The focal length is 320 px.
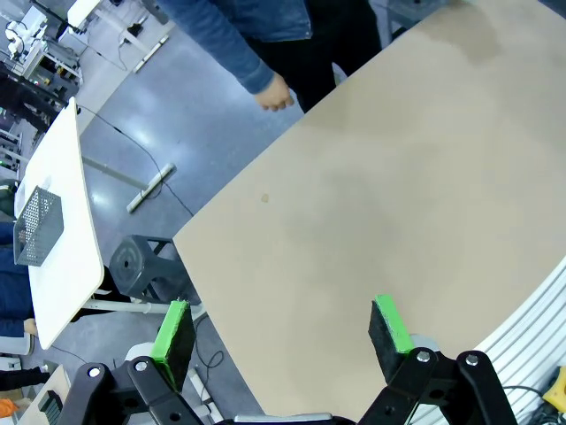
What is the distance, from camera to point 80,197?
105.7 cm

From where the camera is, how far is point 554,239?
0.427 m

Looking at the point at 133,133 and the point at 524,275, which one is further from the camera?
the point at 133,133

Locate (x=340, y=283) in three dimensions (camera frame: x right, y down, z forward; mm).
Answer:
(108, 122, 584)

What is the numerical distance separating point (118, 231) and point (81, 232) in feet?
4.338

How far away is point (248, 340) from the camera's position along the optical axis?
629 millimetres

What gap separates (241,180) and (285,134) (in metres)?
0.147

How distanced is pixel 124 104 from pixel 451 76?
2.963 m

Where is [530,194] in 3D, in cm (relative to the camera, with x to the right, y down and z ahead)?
(45.9, -4.4, 46.7)

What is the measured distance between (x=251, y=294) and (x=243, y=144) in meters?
1.416

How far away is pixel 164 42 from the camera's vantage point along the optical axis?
273.6 cm

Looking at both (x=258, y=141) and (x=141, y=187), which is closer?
(x=258, y=141)

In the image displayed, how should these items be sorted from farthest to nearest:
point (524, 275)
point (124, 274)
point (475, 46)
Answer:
point (124, 274) > point (475, 46) > point (524, 275)

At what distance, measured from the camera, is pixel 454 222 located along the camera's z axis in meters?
0.523

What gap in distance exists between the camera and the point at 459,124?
1.836ft

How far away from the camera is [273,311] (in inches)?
24.55

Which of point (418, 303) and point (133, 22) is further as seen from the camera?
point (133, 22)

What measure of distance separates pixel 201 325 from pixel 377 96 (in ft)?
5.060

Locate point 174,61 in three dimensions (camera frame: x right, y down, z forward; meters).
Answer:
(-0.967, -1.409, 2.547)

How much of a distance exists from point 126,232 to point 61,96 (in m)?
2.779

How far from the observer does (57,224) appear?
1058 mm

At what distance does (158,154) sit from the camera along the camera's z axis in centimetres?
224.0

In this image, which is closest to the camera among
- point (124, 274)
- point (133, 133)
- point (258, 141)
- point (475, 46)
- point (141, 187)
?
point (475, 46)
